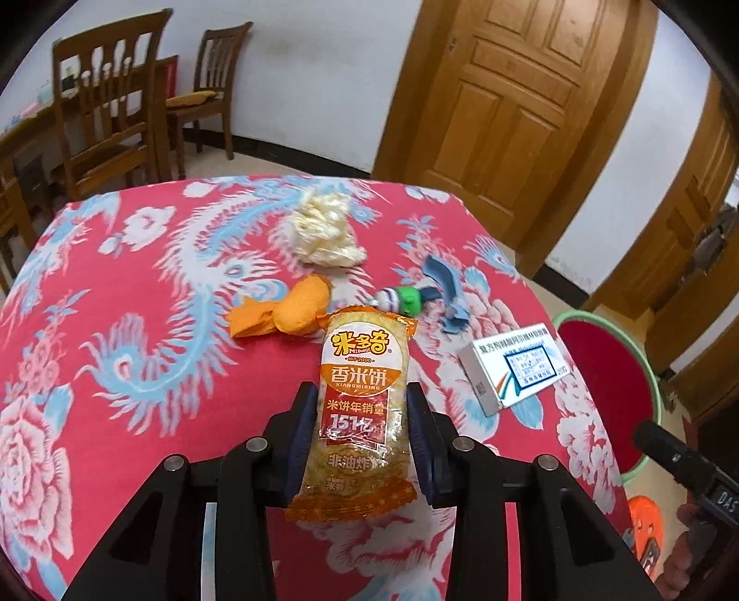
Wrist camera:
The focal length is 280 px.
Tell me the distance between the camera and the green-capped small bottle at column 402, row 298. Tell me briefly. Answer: Estimated at 18.9 centimetres.
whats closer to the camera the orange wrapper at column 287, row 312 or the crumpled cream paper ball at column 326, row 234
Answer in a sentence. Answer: The orange wrapper is nearer.
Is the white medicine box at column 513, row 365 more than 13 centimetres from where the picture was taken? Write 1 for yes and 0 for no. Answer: 1
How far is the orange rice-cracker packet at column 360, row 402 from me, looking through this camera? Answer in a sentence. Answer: Its depth is about 10.9 centimetres.
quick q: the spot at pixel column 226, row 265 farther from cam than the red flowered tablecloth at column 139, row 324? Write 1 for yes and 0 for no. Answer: 1
